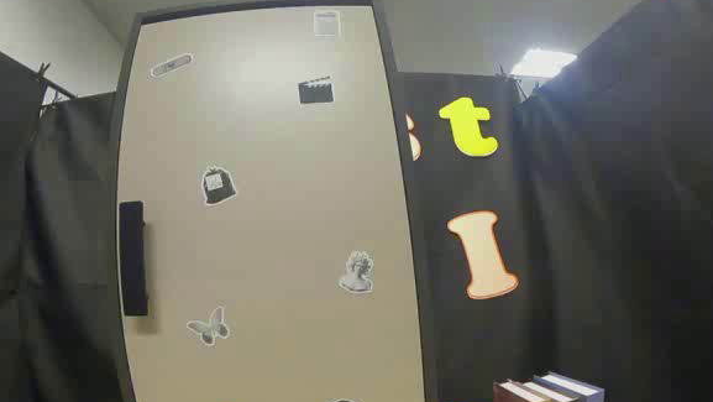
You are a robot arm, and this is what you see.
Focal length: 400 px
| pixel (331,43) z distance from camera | 51 cm |
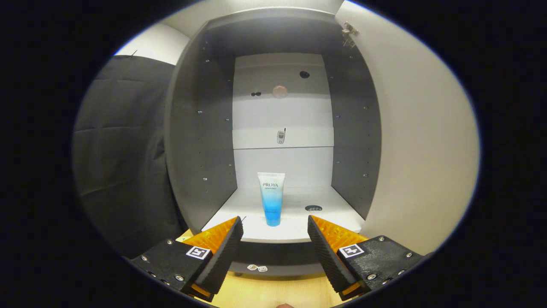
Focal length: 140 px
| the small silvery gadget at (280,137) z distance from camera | 45 cm |
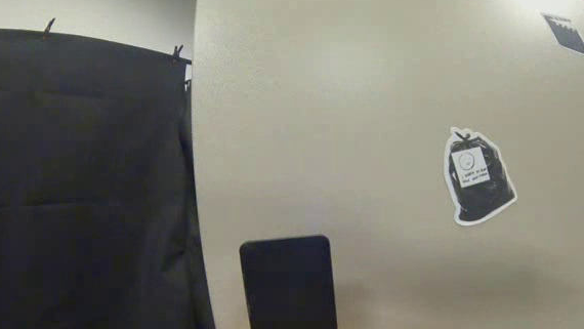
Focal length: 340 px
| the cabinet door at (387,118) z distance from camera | 14 cm |
